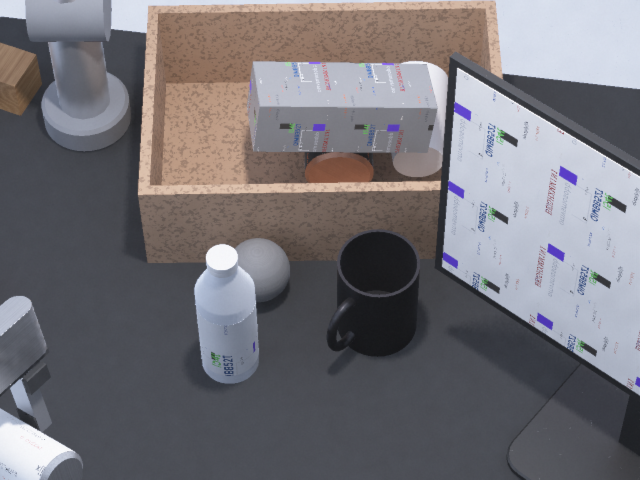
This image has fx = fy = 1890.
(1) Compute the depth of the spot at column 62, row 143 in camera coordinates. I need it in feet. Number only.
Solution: 6.9
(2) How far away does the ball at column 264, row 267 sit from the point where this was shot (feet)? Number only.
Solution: 6.3
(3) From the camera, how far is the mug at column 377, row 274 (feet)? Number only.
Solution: 6.4
